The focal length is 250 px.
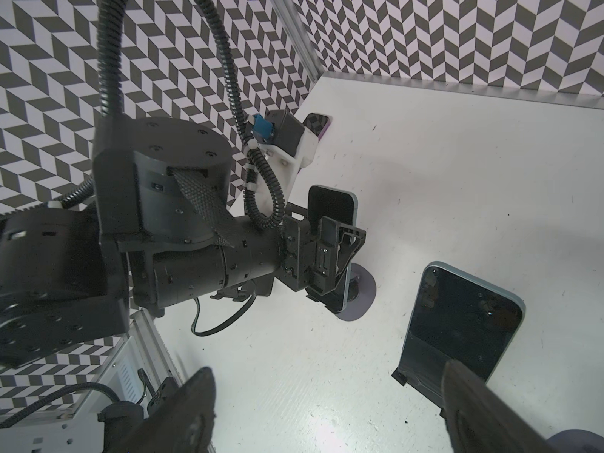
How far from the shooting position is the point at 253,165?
0.221 metres

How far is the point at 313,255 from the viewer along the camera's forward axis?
23.9cm

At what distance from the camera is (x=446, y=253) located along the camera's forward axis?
34.2cm

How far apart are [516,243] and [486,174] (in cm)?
10.6

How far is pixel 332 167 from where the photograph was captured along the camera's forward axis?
512mm

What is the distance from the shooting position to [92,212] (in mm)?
185

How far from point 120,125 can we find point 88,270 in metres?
0.080

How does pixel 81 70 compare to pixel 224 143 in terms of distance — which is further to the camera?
pixel 81 70

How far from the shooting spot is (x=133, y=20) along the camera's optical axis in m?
0.445

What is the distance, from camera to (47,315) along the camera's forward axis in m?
0.137

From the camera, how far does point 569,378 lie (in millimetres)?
235

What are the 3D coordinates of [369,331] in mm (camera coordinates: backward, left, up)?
(-352, -98, -142)

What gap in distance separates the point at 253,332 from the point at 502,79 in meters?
0.572

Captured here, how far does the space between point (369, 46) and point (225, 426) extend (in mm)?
713

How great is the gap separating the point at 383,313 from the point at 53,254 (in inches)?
13.50

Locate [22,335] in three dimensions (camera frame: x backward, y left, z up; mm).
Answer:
(-133, 139, -51)

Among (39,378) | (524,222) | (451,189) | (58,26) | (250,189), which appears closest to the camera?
(250,189)

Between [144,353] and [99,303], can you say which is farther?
[144,353]

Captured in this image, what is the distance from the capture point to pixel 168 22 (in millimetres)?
475

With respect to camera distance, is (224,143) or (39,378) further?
(39,378)

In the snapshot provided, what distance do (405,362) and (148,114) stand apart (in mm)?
578

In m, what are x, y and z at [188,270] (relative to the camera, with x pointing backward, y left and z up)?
(-0.190, 0.082, -0.032)

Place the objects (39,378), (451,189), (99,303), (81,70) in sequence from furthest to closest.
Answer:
(39,378), (81,70), (451,189), (99,303)
